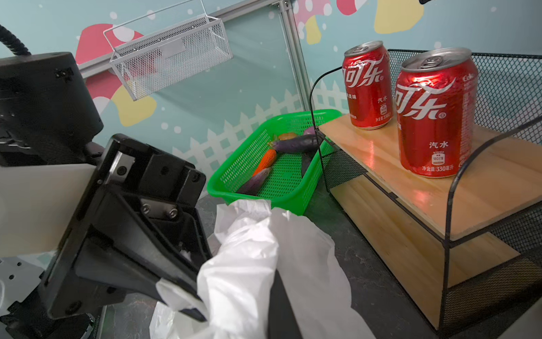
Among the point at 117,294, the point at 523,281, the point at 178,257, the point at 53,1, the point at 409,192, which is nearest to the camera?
the point at 178,257

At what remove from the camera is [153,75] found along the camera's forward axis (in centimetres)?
49.1

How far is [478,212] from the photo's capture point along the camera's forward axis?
0.213 metres

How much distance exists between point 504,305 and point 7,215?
453 mm

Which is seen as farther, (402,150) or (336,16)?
(336,16)

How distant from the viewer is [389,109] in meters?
0.356

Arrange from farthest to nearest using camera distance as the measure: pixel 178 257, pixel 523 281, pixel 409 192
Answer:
pixel 523 281
pixel 409 192
pixel 178 257

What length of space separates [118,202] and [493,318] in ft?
1.340

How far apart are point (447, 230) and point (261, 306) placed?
0.642ft

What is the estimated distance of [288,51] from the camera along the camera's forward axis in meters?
0.751

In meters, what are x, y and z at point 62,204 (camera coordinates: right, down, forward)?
(-0.117, 0.018, 0.126)

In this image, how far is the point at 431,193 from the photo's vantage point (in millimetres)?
245

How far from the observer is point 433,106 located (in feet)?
0.691

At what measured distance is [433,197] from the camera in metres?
0.240

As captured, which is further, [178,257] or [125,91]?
[125,91]

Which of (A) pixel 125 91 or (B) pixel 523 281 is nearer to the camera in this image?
(B) pixel 523 281

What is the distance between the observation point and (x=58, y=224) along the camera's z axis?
0.128 meters

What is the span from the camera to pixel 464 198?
22.8 centimetres

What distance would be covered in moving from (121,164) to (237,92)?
2.067 ft

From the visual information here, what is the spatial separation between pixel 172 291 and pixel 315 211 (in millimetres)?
428

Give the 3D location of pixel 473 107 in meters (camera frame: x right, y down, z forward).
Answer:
(0.187, -0.055, 0.214)

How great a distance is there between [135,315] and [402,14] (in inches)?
29.35

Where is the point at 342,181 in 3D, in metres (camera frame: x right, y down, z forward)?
(0.164, 0.024, 0.532)
